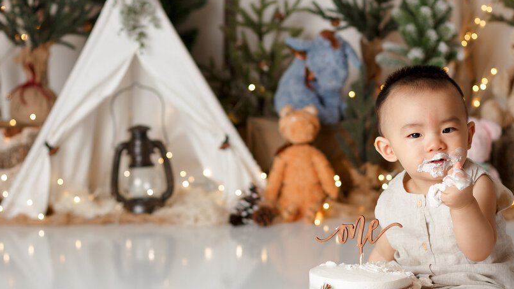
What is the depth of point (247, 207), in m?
3.838
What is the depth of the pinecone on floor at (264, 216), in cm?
379.5
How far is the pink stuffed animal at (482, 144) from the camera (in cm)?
397.7
